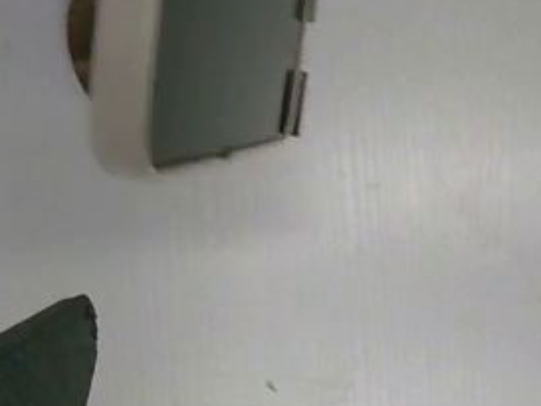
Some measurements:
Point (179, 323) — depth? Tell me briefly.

35.2 cm.

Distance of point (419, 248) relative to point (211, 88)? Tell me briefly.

19.5 cm

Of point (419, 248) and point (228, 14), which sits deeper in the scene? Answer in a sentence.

Point (419, 248) is farther.

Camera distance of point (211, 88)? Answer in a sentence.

It's 18.7 cm away.

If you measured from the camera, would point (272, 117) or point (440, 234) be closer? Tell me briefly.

point (272, 117)

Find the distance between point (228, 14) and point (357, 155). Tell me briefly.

Roughly 16.3 cm.

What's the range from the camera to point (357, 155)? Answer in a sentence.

I'd say 34.8 cm.

